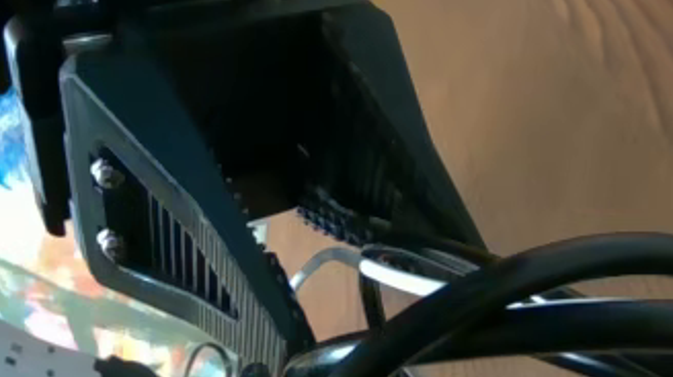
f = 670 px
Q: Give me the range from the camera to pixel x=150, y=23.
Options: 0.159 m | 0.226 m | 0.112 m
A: 0.159 m
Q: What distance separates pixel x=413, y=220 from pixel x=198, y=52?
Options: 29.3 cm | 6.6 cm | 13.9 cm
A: 6.6 cm
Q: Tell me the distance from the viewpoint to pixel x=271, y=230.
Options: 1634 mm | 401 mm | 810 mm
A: 810 mm
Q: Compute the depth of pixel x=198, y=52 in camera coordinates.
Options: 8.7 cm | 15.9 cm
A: 15.9 cm
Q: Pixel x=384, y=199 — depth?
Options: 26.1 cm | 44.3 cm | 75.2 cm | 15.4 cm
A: 15.4 cm
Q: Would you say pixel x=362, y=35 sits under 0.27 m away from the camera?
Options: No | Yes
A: Yes
